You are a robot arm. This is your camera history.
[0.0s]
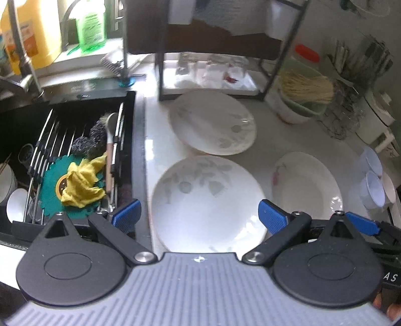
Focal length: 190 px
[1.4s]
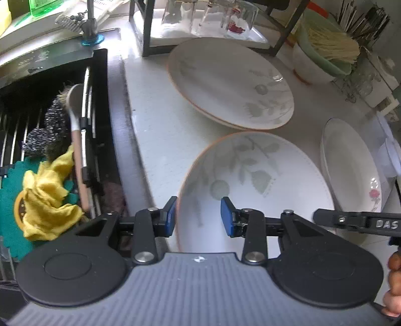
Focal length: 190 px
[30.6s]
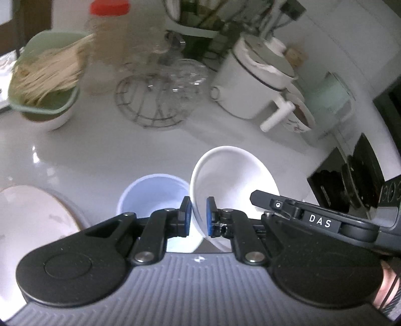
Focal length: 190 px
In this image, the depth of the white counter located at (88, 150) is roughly 28 cm.
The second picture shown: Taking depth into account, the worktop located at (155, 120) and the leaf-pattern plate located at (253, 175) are 13 cm apart.
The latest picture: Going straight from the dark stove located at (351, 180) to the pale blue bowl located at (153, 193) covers 65 cm.
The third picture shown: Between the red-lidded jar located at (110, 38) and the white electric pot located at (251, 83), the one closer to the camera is the red-lidded jar.
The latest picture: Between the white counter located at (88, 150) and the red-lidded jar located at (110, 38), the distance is 22 cm.
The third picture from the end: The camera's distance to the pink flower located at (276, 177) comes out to 35 cm.
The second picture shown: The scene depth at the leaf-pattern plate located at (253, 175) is 20 cm.
